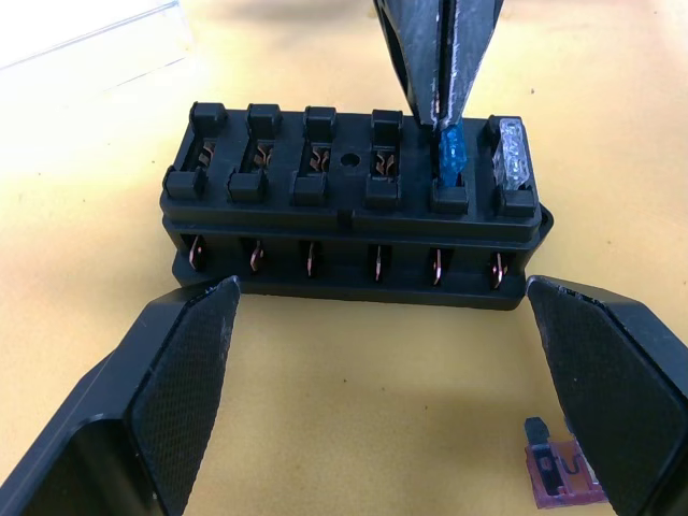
Find the depth of the surface at column 104, row 288. Measure in millimeters. Leave out the unit.
117
In this picture, how far from the camera is the surface at column 607, row 254? Measure in millimeters. Leave out the unit.
118
Depth reading at the surface at column 281, row 27? Measure in millimeters. Leave out the unit.
187
The surface at column 175, row 32 — depth? Measure in millimeters. Leave out the unit.
177
Depth of the surface at column 371, row 455 from the viewer? Measure in millimeters. Leave out the unit.
94
What depth does the camera see the surface at column 475, row 213 at? Measure in millimeters. Leave out the unit.
95
If you measured straight from the surface at column 312, row 184 to the surface at column 607, row 254 with a ruler, what would you get? Measure in millimeters. Leave out the unit.
86
I want to know how far the surface at column 312, row 184 is from the camera. Measure in millimeters. Leave out the unit.
95
